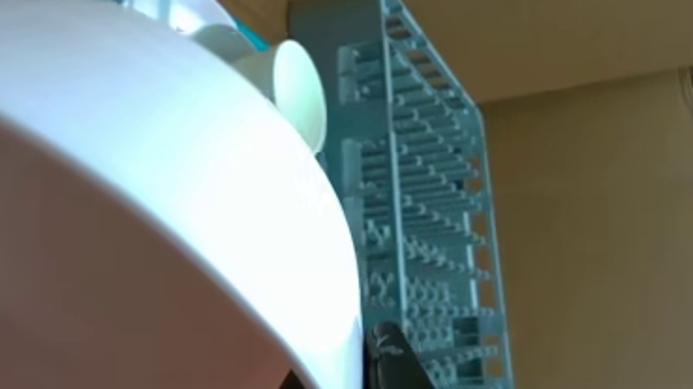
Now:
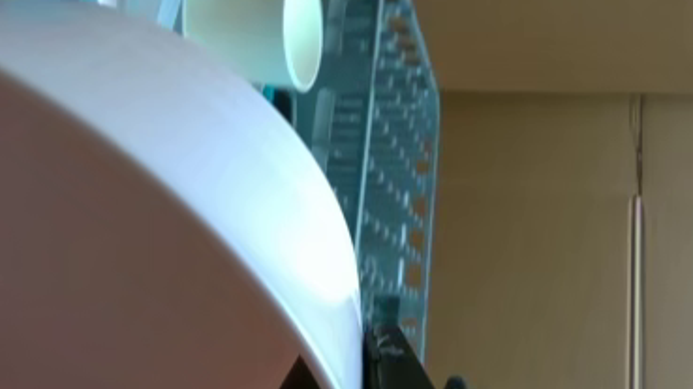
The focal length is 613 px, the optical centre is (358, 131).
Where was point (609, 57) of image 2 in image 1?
[643, 39]
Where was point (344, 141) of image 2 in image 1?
[376, 182]
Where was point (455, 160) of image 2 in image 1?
[512, 170]
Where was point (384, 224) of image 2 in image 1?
[436, 251]
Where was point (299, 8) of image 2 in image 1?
[293, 80]
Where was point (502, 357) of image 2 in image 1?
[598, 361]
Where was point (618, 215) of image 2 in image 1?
[690, 195]
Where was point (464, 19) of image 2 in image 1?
[487, 34]
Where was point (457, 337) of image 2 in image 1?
[547, 347]
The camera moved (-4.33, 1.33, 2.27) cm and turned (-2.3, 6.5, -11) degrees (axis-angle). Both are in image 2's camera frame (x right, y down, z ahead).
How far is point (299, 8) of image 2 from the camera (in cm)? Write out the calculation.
In image 1: (293, 80)
Lens distortion: small
With the camera's turn undone = (293, 80) rotated by (2.3, -6.5, 11) degrees = (235, 36)
Disparity in x = 235 - 299 = -64 px
Pixels from centre = 235 - 358 = -123 px
Depth = (focal length * move right - pixels from centre * move ahead) / disparity = (613 * (-4.33) - (-123) * 2.27) / (-64) = (-2654.29 - (-279.21)) / (-64) = -2375.08 / (-64) = 37.1 cm
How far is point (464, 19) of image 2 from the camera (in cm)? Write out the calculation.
In image 1: (487, 34)
Lens distortion: small
With the camera's turn undone = (487, 34) rotated by (2.3, -6.5, 11) degrees = (435, 30)
Disparity in x = 435 - 464 = -29 px
Pixels from centre = 435 - 358 = 77 px
Depth = (focal length * move right - pixels from centre * move ahead) / disparity = (613 * (-4.33) - 77 * 2.27) / (-29) = (-2654.29 - 174.79) / (-29) = -2829.08 / (-29) = 97.6 cm
